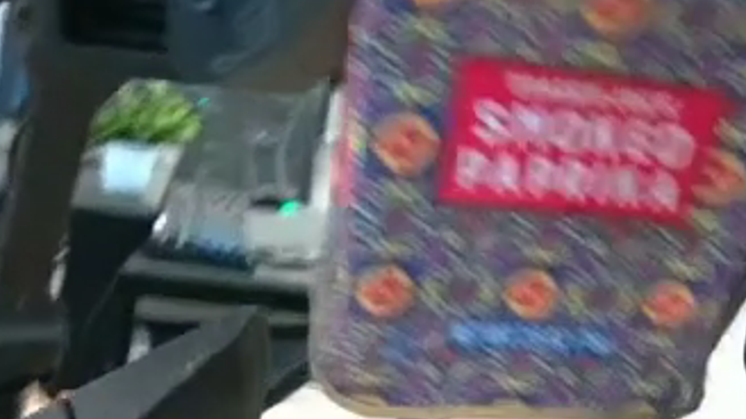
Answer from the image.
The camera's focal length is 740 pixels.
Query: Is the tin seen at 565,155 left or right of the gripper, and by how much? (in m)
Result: right: 0.006
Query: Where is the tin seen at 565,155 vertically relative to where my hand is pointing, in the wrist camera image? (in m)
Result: up: 0.028
